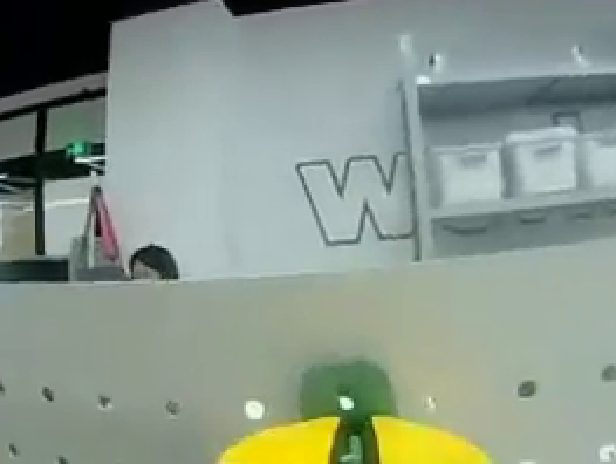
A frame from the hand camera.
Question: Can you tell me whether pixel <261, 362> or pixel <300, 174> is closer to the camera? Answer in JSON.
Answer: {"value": "pixel <261, 362>"}

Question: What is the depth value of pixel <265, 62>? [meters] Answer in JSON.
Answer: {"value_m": 2.72}

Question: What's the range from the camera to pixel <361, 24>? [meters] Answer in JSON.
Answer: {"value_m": 2.66}

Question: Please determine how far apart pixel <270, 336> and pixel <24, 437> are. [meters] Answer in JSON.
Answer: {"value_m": 0.11}

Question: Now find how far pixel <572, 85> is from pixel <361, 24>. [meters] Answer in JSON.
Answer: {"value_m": 1.24}

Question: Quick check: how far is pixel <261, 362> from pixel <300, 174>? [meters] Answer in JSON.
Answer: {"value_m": 2.54}

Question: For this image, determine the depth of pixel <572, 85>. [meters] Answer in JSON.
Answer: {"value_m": 2.07}

